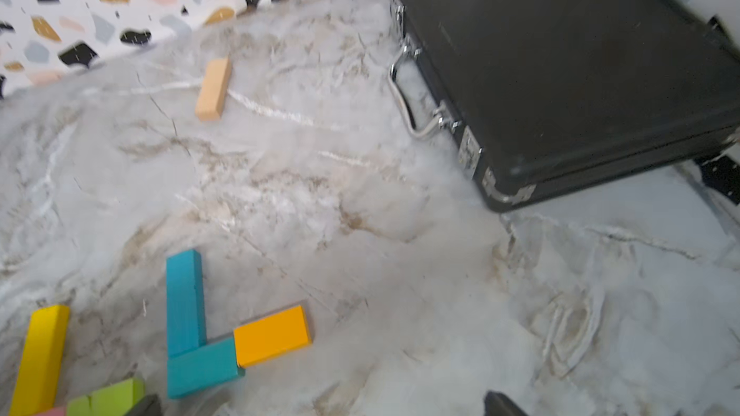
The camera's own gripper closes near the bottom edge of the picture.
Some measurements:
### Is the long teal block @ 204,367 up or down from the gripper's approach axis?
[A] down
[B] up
A

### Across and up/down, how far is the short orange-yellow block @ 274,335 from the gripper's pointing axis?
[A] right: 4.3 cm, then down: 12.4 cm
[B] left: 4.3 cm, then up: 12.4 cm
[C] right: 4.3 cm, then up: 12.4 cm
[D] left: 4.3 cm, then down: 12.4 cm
D

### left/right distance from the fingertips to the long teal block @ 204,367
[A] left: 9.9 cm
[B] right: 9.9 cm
A

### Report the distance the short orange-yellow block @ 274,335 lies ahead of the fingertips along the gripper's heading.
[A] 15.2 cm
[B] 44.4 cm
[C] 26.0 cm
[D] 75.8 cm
A

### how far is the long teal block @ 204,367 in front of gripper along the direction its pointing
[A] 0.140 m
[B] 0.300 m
A

